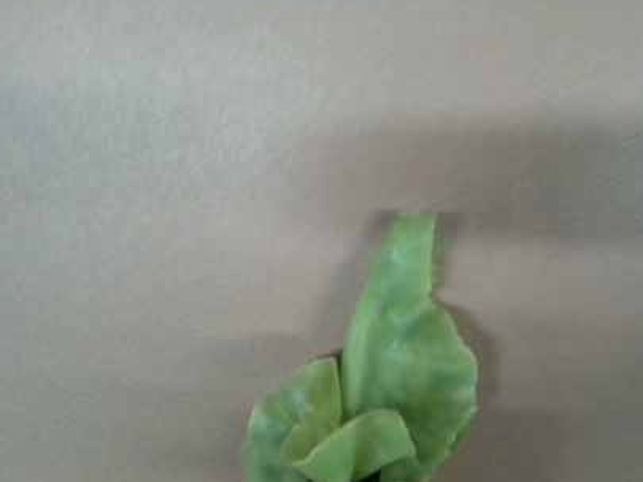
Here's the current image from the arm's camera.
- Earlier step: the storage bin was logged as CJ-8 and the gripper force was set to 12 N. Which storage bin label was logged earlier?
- The storage bin was logged as CJ-8.
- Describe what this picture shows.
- A crumpled, leafy green item that looks like lettuce lies on a plain brownish surface, partly cut off by the bottom edge of the photo.
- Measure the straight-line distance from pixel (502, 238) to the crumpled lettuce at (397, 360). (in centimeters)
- approximately 4.1 cm
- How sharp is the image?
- Somewhat blurry and grainy
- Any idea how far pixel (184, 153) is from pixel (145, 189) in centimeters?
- approximately 1.5 cm
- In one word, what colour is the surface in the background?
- Brown
